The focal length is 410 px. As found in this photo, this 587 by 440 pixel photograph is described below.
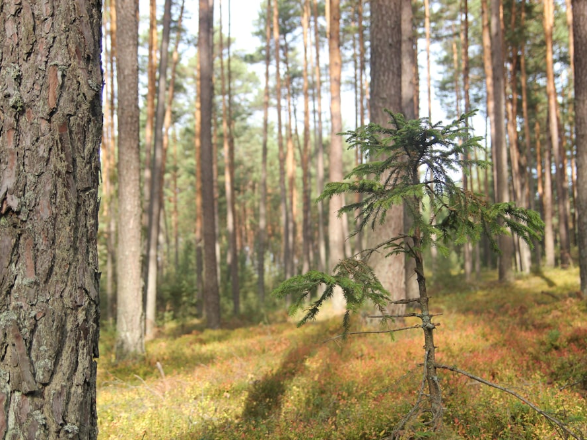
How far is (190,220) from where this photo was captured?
39.7m

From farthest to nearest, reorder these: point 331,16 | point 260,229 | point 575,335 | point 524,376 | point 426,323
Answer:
1. point 260,229
2. point 331,16
3. point 575,335
4. point 524,376
5. point 426,323

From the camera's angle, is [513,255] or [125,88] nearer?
[125,88]

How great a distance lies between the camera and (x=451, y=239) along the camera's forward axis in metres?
3.48

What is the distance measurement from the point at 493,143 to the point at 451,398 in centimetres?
1460

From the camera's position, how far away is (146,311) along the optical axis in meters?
13.3

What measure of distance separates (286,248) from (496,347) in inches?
648

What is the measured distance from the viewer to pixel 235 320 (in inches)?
671

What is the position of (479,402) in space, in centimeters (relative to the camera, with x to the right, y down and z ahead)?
(197, 193, 438)

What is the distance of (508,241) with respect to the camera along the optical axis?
14.3m

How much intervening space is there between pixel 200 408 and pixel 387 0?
320 inches

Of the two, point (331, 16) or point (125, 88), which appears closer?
point (125, 88)

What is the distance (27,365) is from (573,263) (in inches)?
871

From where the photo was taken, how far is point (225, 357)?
838 cm

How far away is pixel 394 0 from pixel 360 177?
6458 mm

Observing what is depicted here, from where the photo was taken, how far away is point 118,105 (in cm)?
877

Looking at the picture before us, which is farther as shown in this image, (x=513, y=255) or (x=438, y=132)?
(x=513, y=255)

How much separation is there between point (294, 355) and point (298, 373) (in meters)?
0.92

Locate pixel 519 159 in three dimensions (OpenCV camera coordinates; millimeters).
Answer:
(13171, -3504, 24157)

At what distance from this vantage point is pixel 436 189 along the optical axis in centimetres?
330

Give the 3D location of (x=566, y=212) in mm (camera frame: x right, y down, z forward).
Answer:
(13347, -355, 20265)

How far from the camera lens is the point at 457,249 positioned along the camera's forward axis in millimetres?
24586

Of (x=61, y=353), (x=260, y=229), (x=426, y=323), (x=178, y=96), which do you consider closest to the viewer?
(x=61, y=353)
